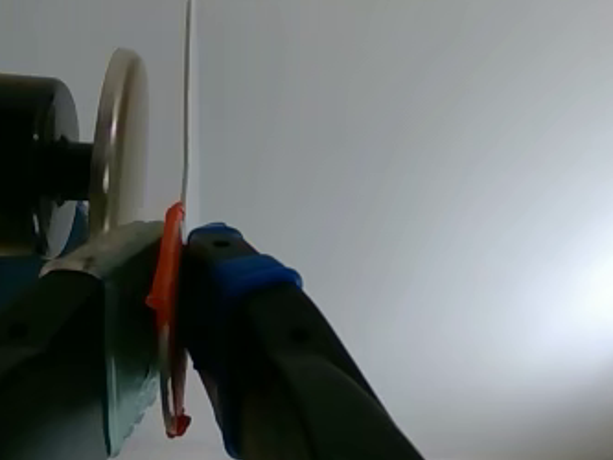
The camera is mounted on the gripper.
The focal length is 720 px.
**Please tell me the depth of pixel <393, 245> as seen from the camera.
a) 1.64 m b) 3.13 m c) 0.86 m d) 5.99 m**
a

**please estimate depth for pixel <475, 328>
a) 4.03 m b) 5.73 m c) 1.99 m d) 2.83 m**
c

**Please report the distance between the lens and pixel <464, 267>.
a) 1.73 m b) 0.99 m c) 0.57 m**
a

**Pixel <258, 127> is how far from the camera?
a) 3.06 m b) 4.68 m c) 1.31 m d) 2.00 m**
c

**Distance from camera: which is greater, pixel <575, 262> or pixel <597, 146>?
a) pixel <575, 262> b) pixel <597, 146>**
a

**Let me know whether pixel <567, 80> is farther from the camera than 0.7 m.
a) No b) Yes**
b

